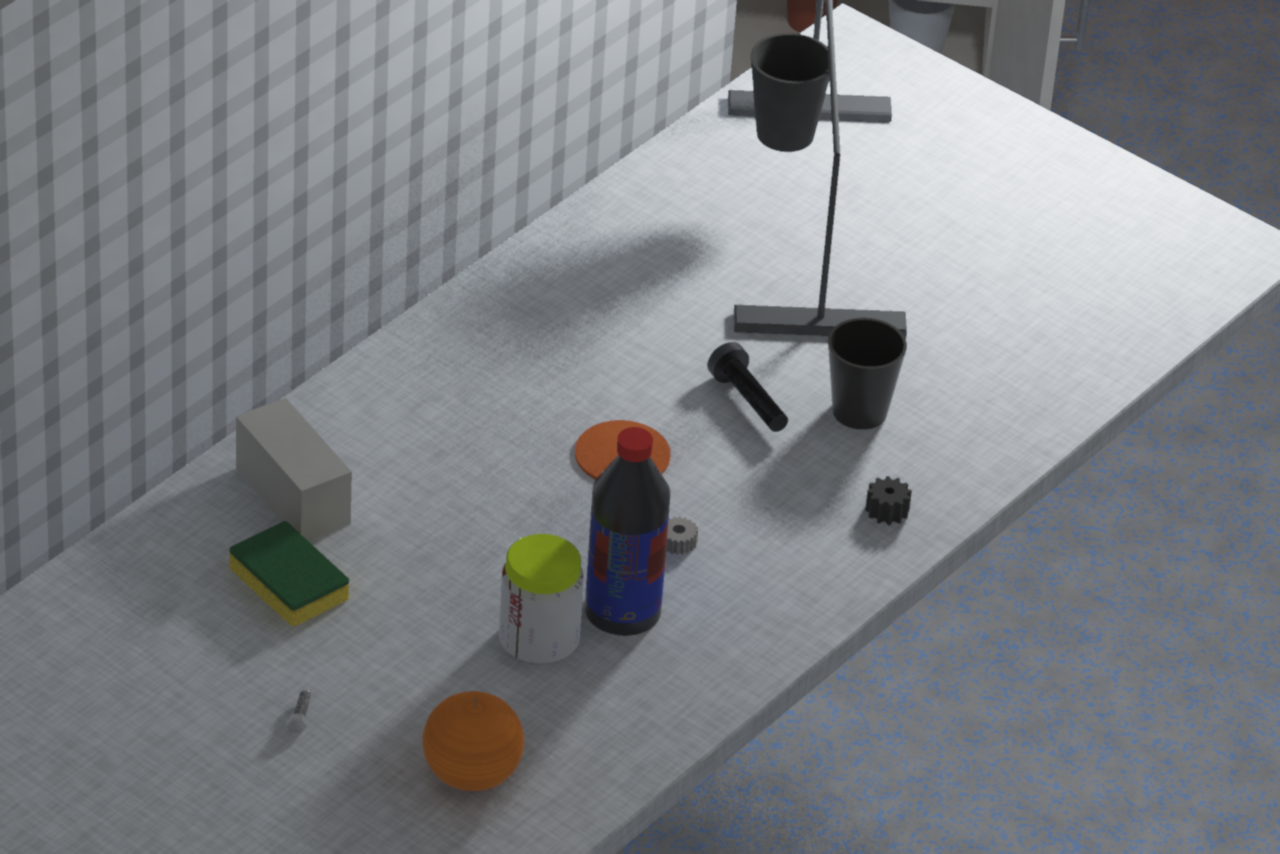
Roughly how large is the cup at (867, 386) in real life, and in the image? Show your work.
True size ≈ 10.0 cm
Edge pixels: (867, 318), (867, 428)
Size in the image = 428 − 318 = 110 px
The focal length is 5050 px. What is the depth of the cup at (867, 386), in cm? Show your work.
Depth = focal length × true size / size in the image = 5050 × 10.0 / 110 = 459.1 cm
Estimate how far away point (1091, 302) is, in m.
4.735
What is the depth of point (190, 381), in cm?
470.0
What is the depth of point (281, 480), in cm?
441.1
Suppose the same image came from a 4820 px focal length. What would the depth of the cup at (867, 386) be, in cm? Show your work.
Depth = focal length × true size / size in the image = 4820 × 10.0 / 110 = 438.2 cm
